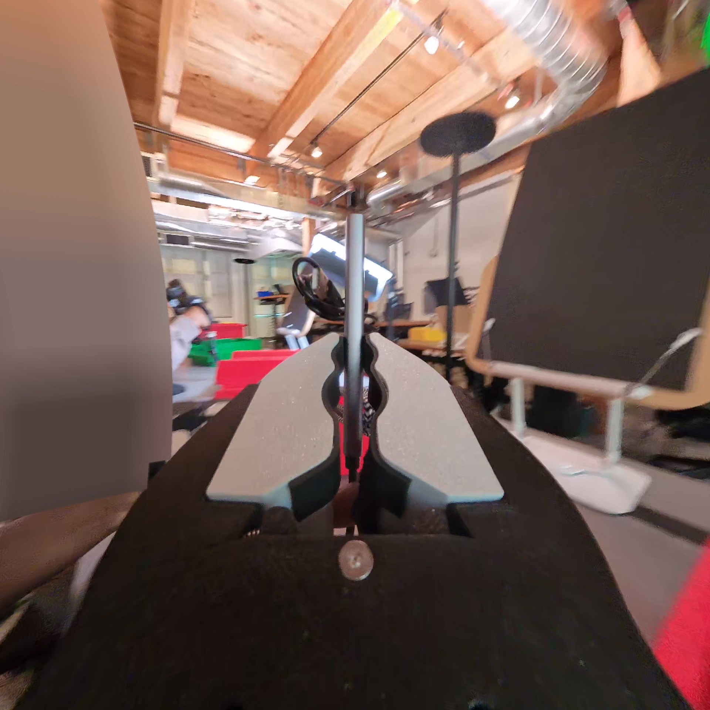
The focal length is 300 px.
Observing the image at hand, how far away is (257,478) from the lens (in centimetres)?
6.7

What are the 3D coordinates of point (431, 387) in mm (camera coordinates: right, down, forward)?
(24, 10, 95)

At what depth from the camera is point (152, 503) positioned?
0.202 ft

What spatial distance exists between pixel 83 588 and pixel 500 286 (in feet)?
2.302

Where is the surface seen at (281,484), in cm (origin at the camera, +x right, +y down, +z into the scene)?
(-1.6, 2.9, 6.5)

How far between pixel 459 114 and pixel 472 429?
186.1 cm

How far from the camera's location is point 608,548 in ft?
1.096

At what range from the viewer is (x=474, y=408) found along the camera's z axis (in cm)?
8.7

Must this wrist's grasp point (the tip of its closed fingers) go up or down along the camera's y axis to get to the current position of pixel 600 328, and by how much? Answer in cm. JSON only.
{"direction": "up", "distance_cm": 3.0}

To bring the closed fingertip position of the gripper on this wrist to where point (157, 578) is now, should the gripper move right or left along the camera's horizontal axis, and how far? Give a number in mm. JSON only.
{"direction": "left", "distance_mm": 33}

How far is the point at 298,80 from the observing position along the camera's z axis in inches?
127.18

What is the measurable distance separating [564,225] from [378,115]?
14.484ft

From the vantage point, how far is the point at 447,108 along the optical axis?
318.4 centimetres

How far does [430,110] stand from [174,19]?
8.172 ft

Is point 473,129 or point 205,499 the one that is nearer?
point 205,499

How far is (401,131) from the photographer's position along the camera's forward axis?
3730 millimetres

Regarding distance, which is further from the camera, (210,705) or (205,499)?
(205,499)

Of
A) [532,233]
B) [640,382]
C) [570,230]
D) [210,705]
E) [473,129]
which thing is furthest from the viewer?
[473,129]

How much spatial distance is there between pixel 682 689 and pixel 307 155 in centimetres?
580.6

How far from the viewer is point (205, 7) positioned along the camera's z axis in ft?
8.083

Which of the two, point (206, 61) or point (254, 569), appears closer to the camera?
point (254, 569)

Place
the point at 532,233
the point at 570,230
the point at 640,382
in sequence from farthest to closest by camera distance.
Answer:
the point at 532,233, the point at 570,230, the point at 640,382

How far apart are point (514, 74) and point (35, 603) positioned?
13.217 ft

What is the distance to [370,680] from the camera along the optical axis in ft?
0.126

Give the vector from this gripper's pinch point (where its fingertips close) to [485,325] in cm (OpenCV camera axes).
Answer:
(25.3, -4.9, 43.0)

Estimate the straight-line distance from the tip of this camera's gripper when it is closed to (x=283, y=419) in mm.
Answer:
71

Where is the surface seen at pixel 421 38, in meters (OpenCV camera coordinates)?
(0.612, -2.918, 2.744)
